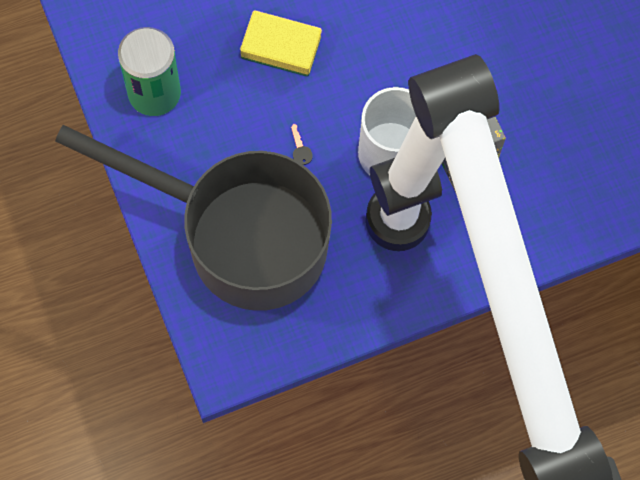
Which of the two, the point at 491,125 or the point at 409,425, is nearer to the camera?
the point at 491,125

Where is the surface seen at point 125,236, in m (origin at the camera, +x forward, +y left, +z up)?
(2.530, 0.325, 0.006)

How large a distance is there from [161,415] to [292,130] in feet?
2.397

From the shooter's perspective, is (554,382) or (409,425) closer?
(554,382)

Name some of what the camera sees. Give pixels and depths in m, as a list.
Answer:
- key (301,149): 1.870 m
- sponge (280,43): 1.889 m

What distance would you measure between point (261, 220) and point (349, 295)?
14.1 cm

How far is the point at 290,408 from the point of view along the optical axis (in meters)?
2.443

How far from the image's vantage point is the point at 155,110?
1862 mm

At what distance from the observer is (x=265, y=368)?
5.854 ft

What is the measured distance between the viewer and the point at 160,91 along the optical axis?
1815 millimetres

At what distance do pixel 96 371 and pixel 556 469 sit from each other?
1261 mm

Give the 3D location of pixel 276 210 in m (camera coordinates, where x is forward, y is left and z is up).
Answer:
(1.843, 0.053, 0.036)

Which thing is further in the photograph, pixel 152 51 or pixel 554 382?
pixel 152 51

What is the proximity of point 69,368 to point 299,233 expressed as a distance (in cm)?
76.2

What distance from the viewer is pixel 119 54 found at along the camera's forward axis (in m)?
1.778

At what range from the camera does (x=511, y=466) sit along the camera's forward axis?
241.9cm

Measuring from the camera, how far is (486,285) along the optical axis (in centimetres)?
136.2

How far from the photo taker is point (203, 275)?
1.769m
